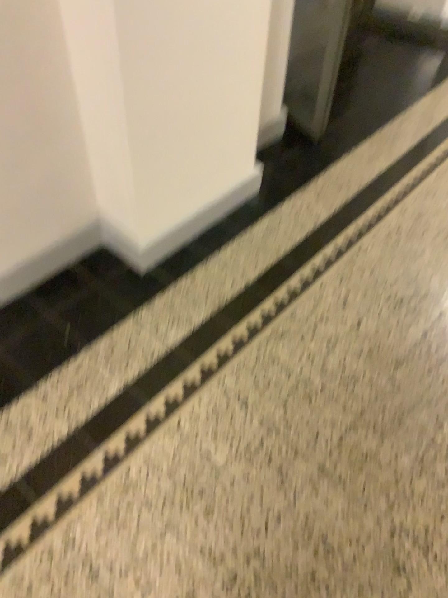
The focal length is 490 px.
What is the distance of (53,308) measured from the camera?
5.78ft

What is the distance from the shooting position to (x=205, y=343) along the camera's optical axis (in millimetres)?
1765

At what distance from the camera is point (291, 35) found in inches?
90.4

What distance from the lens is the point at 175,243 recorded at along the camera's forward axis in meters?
1.92

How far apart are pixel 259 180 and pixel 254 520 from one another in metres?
1.37

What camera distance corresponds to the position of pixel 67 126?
159 centimetres

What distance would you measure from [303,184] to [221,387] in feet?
3.25

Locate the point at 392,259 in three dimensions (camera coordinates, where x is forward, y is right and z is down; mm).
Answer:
(1971, 675, -133)

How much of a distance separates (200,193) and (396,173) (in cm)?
96

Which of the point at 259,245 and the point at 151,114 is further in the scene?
the point at 259,245

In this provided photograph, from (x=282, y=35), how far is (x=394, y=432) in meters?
1.74

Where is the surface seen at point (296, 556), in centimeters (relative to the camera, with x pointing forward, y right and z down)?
(134, 20, 71)

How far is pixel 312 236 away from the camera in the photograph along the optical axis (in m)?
2.00

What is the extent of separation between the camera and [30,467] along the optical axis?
1.39 metres

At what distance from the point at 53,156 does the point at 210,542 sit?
1.26m

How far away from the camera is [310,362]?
1666 mm

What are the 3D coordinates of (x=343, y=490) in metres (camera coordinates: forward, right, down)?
(1.35, 0.33, 0.54)

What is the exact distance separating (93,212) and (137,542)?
1.13 meters

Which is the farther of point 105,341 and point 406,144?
point 406,144

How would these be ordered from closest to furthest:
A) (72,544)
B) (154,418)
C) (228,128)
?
1. (72,544)
2. (154,418)
3. (228,128)

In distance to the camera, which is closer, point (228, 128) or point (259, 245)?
point (228, 128)

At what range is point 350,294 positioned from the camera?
1855mm

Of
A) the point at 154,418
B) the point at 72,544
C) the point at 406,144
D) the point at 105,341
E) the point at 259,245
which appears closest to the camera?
the point at 72,544
